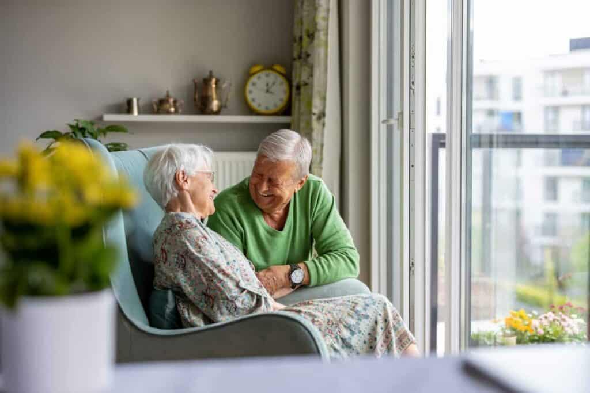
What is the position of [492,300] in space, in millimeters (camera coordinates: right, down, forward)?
(721, 380, 2396)

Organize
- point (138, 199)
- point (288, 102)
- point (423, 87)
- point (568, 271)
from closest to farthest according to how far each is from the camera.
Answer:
point (138, 199) → point (568, 271) → point (423, 87) → point (288, 102)

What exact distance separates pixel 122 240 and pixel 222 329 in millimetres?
400

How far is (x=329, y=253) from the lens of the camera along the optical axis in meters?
2.35

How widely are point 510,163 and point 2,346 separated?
6.21ft

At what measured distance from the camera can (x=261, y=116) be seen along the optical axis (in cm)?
439

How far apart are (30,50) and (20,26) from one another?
0.55ft

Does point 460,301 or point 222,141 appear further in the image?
point 222,141

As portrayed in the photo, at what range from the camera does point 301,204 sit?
8.05 ft

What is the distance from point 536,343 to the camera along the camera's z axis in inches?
87.5

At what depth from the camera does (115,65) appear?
4.39 metres

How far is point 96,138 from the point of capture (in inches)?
139

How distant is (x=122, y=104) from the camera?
440cm

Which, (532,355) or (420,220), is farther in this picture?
(420,220)

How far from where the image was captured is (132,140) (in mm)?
4430

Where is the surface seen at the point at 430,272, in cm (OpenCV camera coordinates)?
(70, 39, 338)

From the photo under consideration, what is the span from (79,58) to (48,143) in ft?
1.97

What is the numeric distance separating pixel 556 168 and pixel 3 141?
357cm

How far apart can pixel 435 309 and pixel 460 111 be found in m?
1.29

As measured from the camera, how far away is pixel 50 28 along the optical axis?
4.32 metres

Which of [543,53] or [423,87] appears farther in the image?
[423,87]

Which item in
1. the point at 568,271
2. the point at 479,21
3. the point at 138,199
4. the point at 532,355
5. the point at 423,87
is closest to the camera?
the point at 138,199

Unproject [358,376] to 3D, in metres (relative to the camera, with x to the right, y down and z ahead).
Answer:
(0.07, 0.20, 0.73)
